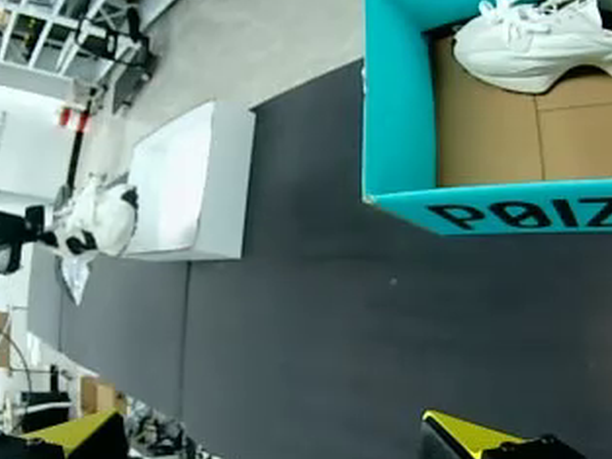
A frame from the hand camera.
the depth at the surface at (190, 79) (m)?

approx. 2.83 m

Which is closer: the surface at (247, 104), the surface at (163, 94)?

the surface at (247, 104)

Which object, the surface at (429, 28) or the surface at (65, 374), has more distance to the camera?

the surface at (65, 374)

From where the camera stands, is the surface at (268, 6) or the surface at (188, 4) closer?

the surface at (268, 6)

Between the surface at (247, 104) and the surface at (65, 374), what's the distance (m)?

approx. 3.70 m

